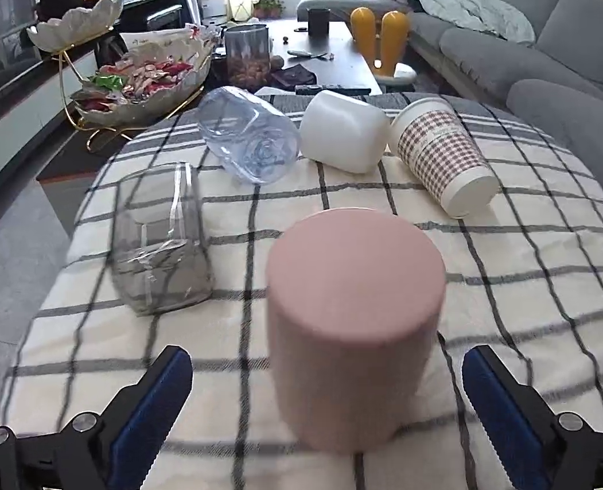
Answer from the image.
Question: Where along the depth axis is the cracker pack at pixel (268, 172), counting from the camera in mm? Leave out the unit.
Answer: can't see any cracker pack

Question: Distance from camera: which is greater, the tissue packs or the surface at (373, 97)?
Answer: no tissue packs in this image

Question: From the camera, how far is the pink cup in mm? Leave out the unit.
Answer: 91

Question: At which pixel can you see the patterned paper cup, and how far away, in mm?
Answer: (440, 155), 249 millimeters

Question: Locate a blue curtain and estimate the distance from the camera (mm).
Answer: no blue curtain in view

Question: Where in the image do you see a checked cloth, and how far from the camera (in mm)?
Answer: (532, 299), 206 millimeters

